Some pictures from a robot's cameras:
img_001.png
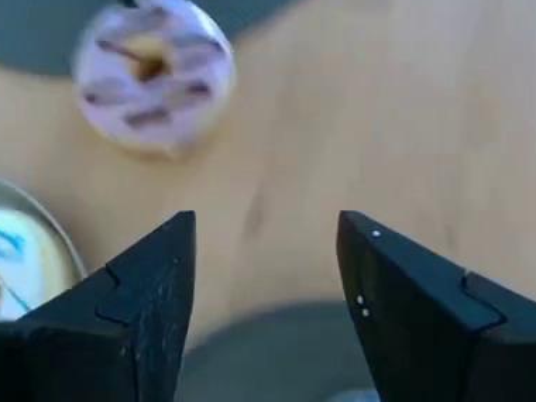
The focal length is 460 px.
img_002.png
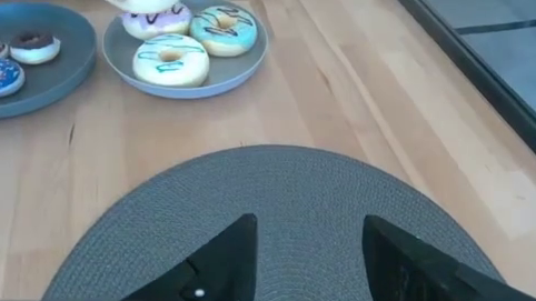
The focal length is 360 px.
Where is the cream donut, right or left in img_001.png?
left
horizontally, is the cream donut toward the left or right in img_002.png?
left
